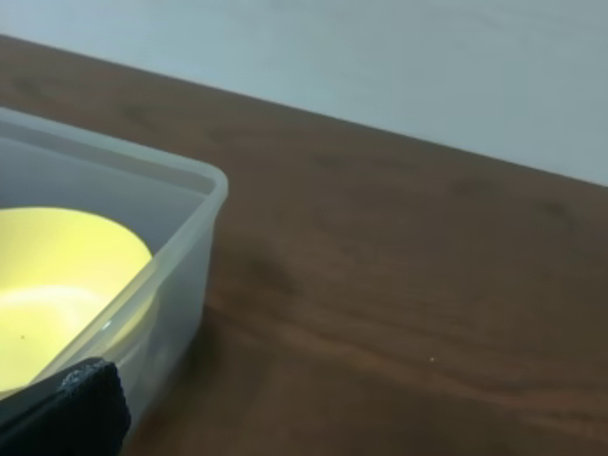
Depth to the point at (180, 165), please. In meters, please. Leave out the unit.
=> 0.297
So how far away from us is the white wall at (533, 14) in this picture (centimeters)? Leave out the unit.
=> 49.2
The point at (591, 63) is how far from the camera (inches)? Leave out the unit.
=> 19.5
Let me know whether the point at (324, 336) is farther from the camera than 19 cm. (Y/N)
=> Y.
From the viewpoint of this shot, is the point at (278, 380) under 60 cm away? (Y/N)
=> Y.
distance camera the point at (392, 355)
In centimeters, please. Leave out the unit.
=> 33.8
